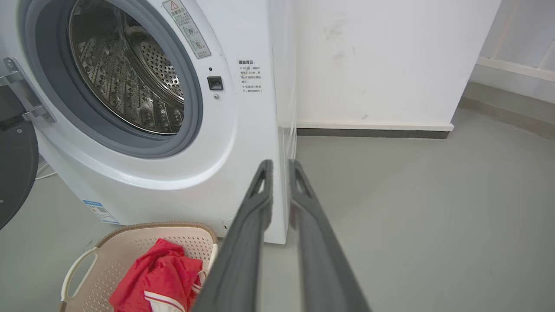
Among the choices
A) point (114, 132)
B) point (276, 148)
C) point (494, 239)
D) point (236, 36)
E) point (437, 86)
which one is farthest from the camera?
point (437, 86)

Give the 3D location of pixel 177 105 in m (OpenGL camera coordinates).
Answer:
(-0.361, 0.175, -0.783)

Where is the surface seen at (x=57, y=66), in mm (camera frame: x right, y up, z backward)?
(-445, 175, -411)

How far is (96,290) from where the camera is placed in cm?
47.2

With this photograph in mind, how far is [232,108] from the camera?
0.365m

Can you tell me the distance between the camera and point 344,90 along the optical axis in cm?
90.9

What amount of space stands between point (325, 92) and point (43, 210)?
1251 millimetres

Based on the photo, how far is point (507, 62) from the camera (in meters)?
1.054

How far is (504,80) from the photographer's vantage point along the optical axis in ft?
3.652

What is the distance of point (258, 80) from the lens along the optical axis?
314mm

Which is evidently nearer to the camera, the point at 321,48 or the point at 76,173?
the point at 76,173

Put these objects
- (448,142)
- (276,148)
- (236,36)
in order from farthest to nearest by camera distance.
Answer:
(448,142), (276,148), (236,36)

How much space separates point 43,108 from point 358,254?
837mm

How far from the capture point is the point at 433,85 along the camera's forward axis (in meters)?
0.836

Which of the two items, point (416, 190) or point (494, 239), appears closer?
point (494, 239)

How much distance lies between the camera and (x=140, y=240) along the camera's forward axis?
1.823 ft

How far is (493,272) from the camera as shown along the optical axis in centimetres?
51.2

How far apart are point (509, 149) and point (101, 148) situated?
1.457 m

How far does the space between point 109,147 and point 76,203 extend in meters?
0.567

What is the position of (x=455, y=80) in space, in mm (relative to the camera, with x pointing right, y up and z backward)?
(705, 285, -813)

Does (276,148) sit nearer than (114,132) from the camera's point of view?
Yes

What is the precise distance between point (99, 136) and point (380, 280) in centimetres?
75.7

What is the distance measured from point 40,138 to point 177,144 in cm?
34.8
